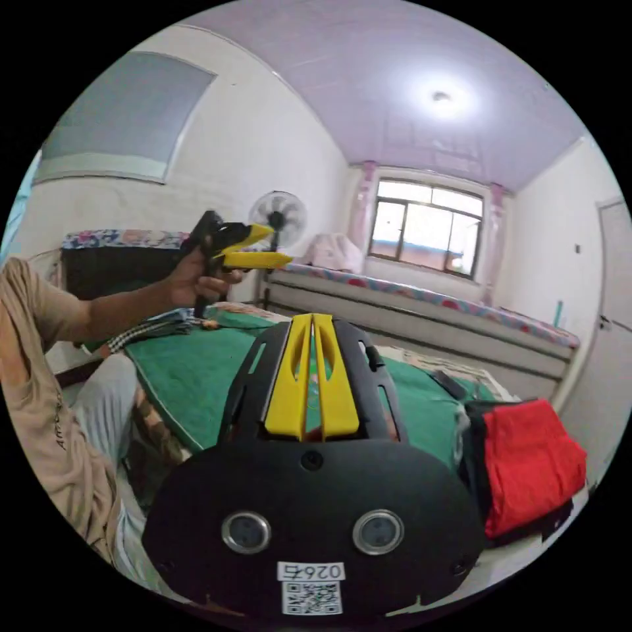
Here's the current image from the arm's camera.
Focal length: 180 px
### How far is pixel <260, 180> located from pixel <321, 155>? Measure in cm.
Around 152.3 cm

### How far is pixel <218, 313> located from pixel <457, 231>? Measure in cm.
Around 404.8 cm

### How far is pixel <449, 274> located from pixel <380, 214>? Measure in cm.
Around 175.5 cm

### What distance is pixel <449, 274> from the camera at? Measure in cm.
Around 286.7 cm

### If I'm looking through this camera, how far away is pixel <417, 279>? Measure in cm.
Around 307.0 cm

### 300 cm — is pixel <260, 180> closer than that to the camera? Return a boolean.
True

